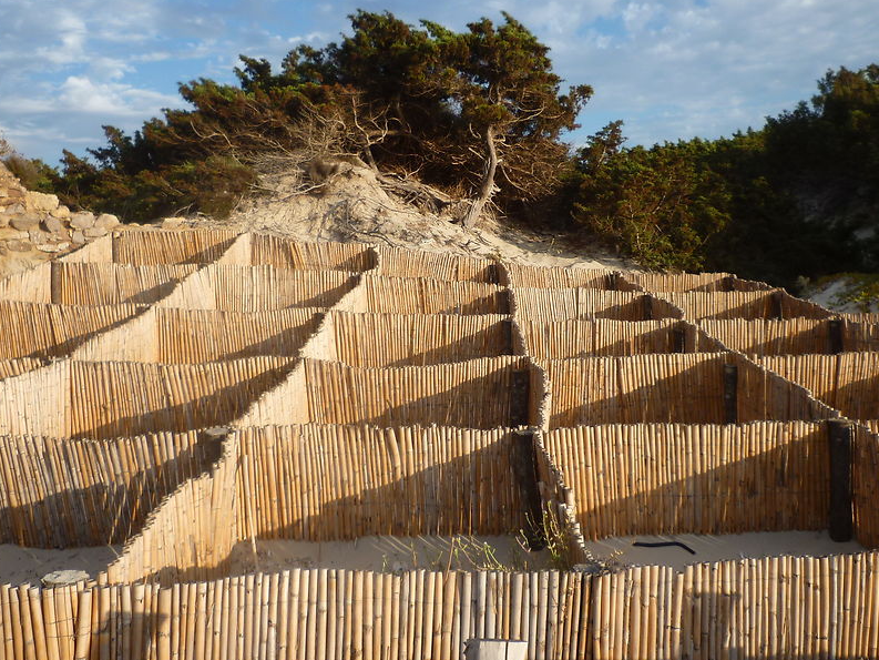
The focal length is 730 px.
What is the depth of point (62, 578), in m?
3.725
